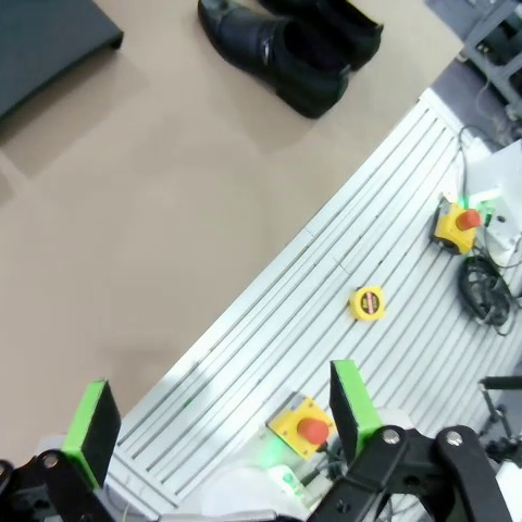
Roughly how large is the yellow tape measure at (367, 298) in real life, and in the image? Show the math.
Actual size ≈ 6.0 cm
Edges: (367, 286), (367, 321)
Apparent size = 321 - 286 = 35 px
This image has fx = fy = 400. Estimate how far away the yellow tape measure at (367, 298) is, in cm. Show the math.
Distance = focal length * actual size / apparent size = 400 * 6.0 / 35 = 68.6 cm
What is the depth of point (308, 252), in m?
0.663
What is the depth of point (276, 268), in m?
0.649
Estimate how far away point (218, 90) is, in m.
0.528
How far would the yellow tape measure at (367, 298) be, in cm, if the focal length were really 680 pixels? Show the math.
Distance = focal length * actual size / apparent size = 680 * 6.0 / 35 = 116.6 cm
